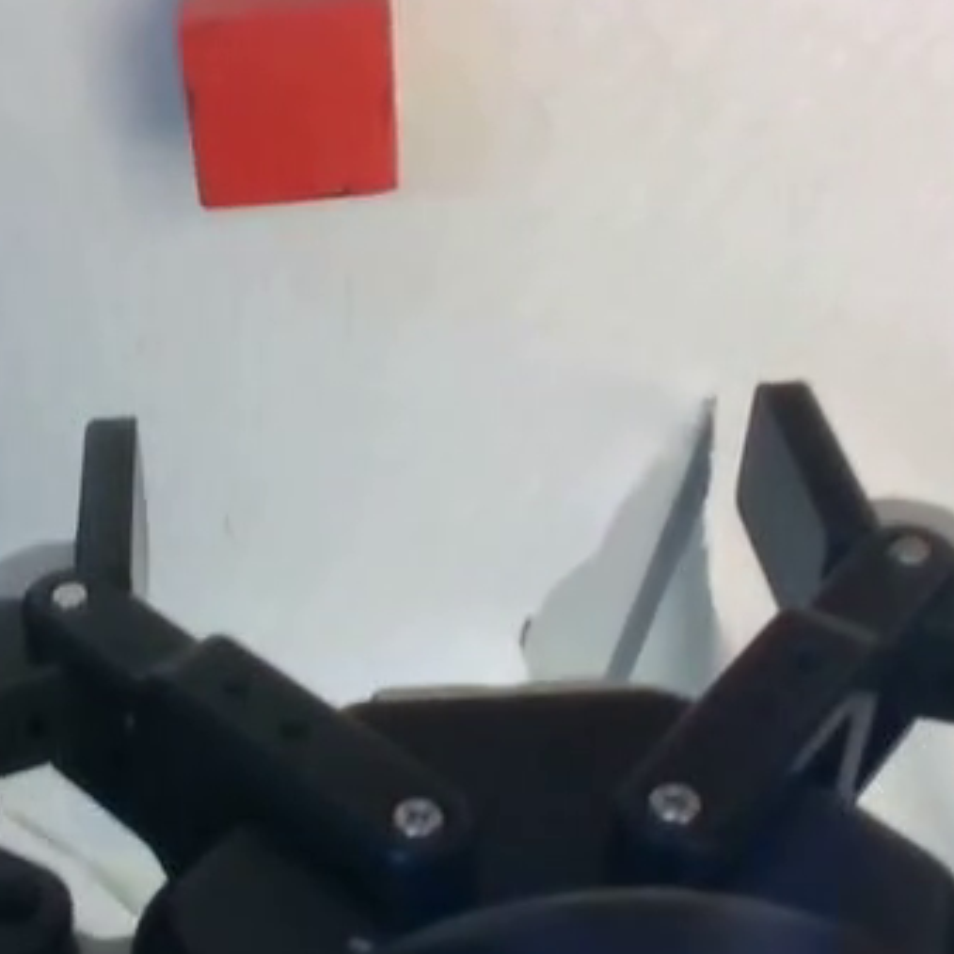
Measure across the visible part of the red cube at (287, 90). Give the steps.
Physical size ≈ 4.9 cm
Endpoints: (183, 95), (392, 86)
Size in pixels = √((392 - 183)² + (95 - 86)²) = 209 px
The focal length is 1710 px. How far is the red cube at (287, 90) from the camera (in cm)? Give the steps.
Depth = focal length × physical size / size in pixels = 1710 × 4.9 / 209 = 40.1 cm
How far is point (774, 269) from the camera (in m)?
0.49
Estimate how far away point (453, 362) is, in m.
0.51
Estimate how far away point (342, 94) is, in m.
0.40
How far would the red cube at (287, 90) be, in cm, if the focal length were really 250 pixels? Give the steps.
Depth = focal length × physical size / size in pixels = 250 × 4.9 / 209 = 5.9 cm
